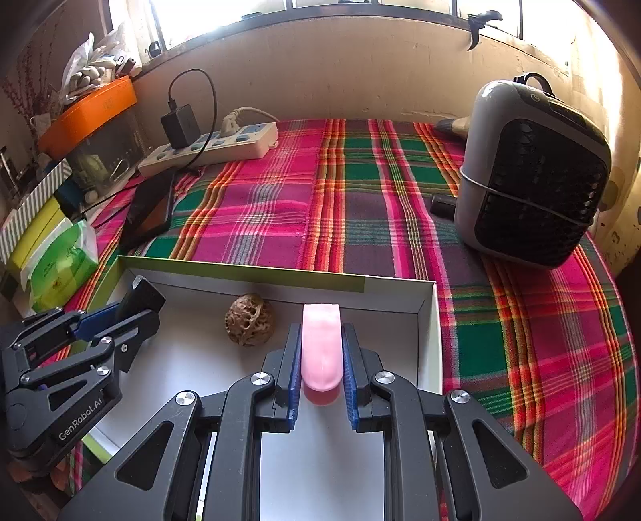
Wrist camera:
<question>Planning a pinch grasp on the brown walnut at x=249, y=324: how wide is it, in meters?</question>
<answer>0.028 m</answer>
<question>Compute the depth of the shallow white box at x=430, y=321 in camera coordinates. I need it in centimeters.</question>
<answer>11.3 cm</answer>
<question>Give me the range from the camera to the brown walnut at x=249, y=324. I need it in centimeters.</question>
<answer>12.8 cm</answer>
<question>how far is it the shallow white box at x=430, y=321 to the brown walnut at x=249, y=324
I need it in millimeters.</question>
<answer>95 mm</answer>
